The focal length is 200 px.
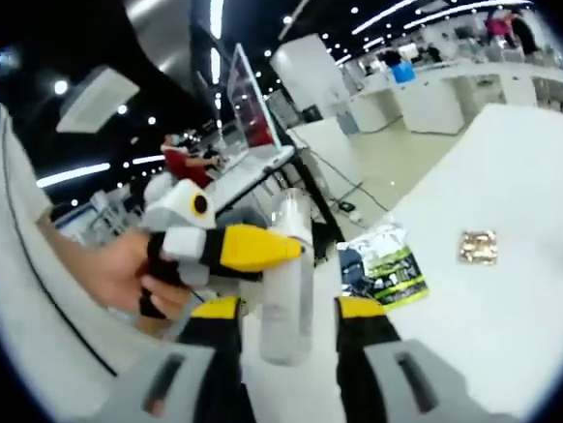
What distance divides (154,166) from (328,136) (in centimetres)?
424.4

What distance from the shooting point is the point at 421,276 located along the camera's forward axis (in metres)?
0.215

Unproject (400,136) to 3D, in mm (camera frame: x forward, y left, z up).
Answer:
(2475, -1743, 1101)

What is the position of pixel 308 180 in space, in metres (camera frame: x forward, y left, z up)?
(0.617, -0.082, 0.096)

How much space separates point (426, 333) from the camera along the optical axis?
154 mm

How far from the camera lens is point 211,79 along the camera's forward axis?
3380 millimetres

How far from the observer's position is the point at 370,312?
84 millimetres

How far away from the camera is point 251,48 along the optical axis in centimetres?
323.4

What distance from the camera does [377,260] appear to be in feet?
0.923

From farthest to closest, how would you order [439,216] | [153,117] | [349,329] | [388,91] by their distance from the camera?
[153,117] → [388,91] → [439,216] → [349,329]

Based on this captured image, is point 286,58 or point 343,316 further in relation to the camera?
point 286,58

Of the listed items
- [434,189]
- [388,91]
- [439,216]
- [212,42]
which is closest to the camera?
[439,216]

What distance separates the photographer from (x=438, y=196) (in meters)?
0.303

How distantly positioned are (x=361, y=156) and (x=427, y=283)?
273.4cm

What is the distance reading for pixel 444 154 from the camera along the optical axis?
61.37 inches

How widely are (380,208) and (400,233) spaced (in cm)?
140.5

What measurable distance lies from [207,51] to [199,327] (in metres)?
3.729

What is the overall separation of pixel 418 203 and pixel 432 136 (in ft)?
8.334

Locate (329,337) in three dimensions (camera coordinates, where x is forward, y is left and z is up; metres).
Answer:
(0.223, -0.061, -0.165)

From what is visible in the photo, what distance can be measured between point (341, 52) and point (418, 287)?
5.623 meters

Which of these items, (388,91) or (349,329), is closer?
(349,329)

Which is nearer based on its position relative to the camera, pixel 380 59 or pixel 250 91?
pixel 250 91

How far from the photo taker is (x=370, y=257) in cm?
29.3
